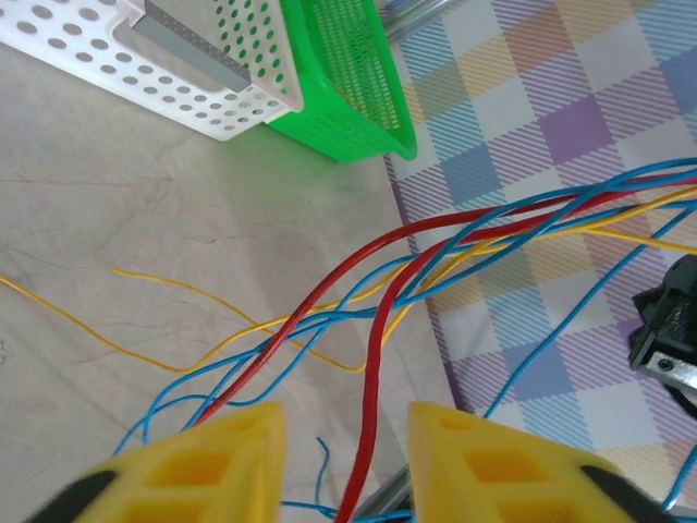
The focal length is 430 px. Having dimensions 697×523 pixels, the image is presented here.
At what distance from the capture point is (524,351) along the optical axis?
2.306 ft

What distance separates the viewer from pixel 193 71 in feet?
0.940

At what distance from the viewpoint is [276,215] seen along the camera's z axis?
16.19 inches

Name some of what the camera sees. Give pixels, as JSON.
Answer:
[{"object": "red strand", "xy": [376, 327]}]

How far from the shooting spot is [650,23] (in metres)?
0.643

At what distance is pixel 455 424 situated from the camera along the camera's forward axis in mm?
78

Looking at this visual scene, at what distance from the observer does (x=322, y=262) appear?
1.501 ft

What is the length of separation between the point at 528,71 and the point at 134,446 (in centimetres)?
78.4

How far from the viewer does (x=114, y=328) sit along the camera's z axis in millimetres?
238

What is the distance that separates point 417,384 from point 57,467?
446mm

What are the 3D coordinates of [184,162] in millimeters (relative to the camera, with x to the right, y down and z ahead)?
(-121, -77, 327)

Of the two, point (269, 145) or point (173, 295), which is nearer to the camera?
point (173, 295)

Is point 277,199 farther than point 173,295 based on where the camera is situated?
Yes

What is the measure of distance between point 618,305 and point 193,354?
0.631 meters

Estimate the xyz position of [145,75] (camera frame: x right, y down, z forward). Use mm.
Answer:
(-126, -120, 271)

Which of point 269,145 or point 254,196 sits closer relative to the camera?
point 254,196

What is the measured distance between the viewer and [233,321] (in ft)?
1.043

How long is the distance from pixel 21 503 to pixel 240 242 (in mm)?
217
